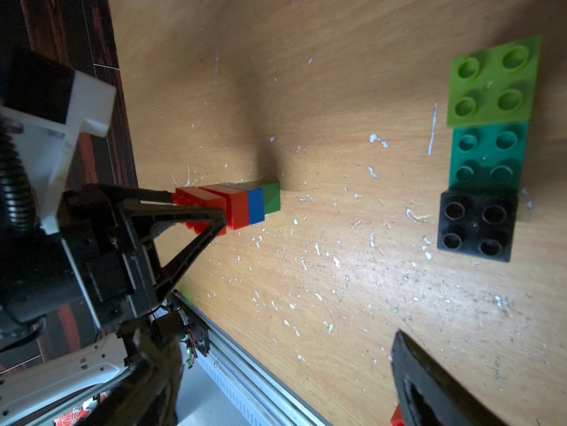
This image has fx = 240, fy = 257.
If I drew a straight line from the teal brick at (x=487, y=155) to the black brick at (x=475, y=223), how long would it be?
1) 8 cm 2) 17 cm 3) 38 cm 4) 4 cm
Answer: 4) 4 cm
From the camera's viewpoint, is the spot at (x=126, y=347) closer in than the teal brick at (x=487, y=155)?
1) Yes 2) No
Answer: 2) No
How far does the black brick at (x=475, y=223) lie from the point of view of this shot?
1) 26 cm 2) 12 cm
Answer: 2) 12 cm
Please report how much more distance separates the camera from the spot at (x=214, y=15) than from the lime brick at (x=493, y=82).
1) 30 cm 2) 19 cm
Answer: 2) 19 cm
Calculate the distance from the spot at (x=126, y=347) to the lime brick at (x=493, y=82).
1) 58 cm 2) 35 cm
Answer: 1) 58 cm
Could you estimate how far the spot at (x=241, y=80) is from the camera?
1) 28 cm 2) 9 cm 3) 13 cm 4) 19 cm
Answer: 1) 28 cm
